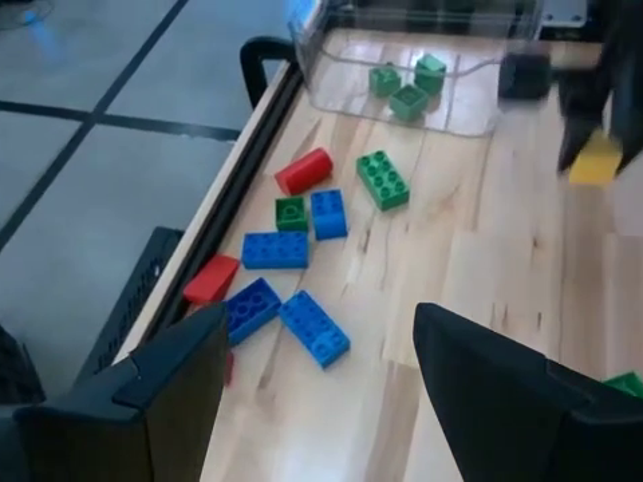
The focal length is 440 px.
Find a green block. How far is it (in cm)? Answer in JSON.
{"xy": [385, 185], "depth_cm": 44.8}
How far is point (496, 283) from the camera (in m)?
0.39
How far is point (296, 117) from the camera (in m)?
0.55
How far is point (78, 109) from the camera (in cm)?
210.4
